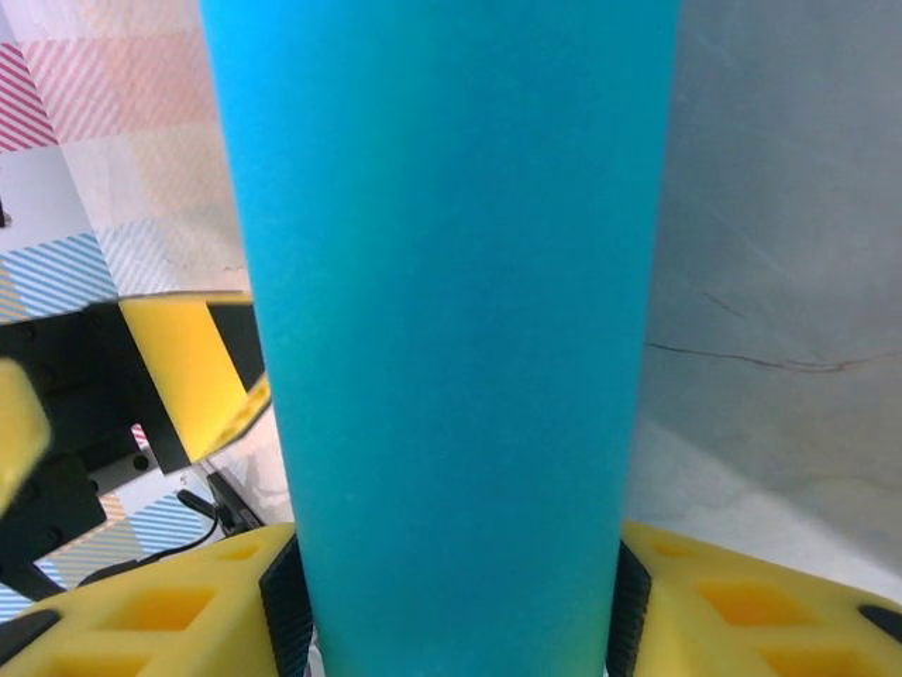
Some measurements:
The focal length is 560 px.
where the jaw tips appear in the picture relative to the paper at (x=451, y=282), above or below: Below.
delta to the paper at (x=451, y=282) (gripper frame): Left 0 in, up 2 in, back 1 in.
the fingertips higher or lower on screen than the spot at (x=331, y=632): Higher.
